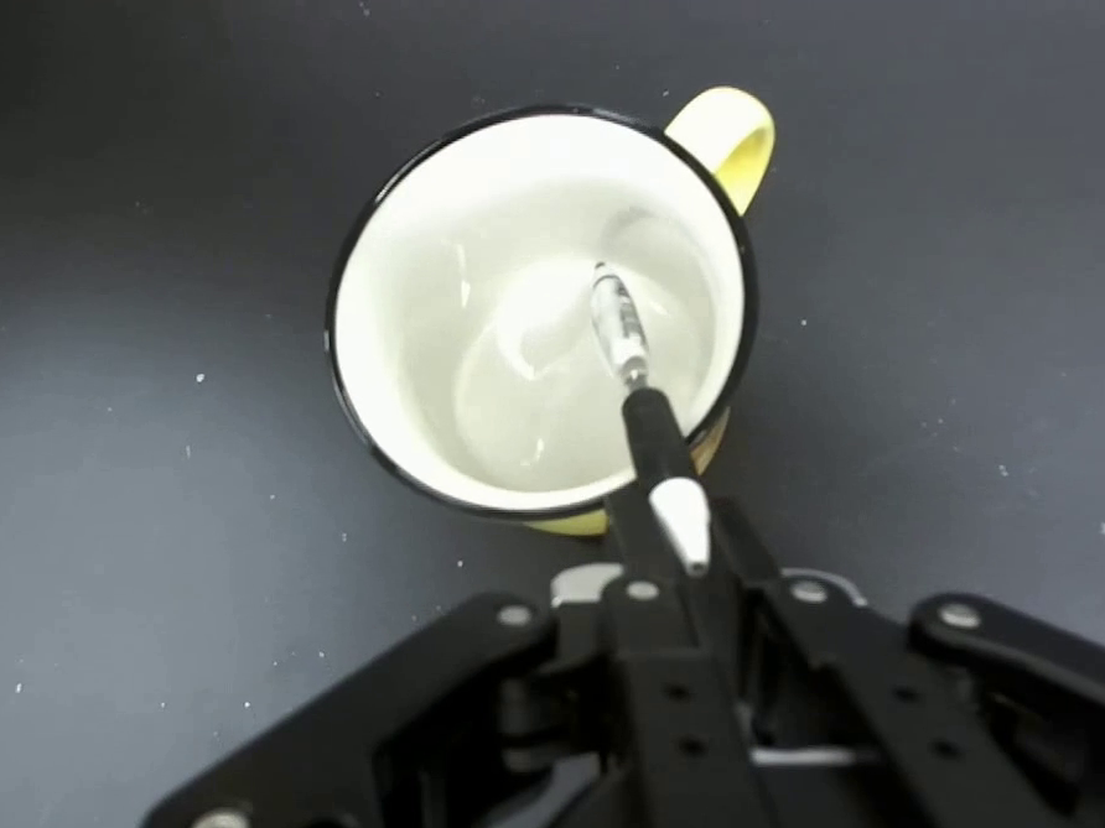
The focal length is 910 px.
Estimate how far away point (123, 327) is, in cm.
32.7
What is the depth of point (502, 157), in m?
0.212
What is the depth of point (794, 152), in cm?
28.4
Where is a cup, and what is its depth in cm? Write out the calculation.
Position in the image: (556, 189)
Edges: (333, 279), (755, 321)
Apparent span = sqrt((755 - 333)^2 + (321 - 279)^2) = 424 px
Actual span: about 9.3 cm
Depth = focal length * actual span / apparent span = 910 * 9.3 / 424 = 20.0 cm
